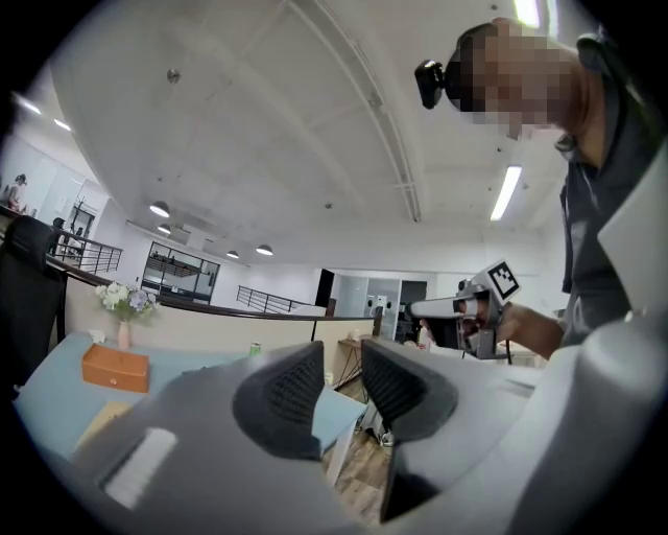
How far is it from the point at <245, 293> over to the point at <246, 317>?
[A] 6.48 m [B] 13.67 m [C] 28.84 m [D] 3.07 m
A
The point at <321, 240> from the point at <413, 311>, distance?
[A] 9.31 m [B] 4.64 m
B
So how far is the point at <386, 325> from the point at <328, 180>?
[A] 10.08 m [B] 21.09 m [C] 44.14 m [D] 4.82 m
D
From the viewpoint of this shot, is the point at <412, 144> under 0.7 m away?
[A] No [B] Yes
A
